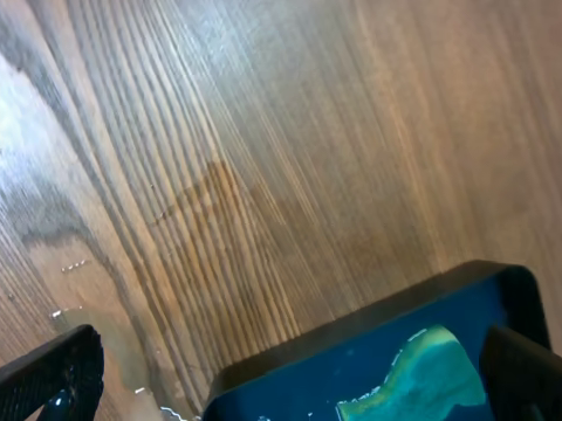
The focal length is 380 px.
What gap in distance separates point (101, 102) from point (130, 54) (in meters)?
0.04

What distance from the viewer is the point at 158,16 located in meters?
0.25

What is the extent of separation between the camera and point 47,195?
0.847 feet

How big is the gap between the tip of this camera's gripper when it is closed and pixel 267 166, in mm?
195

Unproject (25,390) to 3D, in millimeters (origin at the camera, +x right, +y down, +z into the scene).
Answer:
(-47, 33, 71)

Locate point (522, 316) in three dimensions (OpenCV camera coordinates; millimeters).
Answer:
(199, 87, 303)

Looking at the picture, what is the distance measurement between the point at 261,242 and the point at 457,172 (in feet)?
0.55

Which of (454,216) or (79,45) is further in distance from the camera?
(454,216)

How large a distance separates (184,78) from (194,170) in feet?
0.20

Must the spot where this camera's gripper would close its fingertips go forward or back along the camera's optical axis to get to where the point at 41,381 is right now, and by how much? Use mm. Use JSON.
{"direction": "back", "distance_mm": 20}

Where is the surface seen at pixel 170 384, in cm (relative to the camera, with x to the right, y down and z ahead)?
(-8.4, 13.2, 28.9)

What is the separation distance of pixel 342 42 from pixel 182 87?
11.9 centimetres

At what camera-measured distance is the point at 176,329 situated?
0.28 m

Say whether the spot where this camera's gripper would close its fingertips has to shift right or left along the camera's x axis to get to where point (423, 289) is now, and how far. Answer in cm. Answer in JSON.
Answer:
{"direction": "right", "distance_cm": 11.0}

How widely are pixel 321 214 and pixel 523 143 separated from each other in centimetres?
18.5

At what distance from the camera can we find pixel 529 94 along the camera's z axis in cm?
30.6

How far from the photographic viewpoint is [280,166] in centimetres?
27.9

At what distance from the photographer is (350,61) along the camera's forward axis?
278mm

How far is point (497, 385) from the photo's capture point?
0.09 m

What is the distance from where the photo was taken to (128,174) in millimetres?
264

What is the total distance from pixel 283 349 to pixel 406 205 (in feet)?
0.48

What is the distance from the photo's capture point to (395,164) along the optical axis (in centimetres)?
29.3

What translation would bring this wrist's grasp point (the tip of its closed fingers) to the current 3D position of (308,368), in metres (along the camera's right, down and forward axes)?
(0.020, 0.092, 0.205)

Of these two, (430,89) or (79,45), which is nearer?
(79,45)
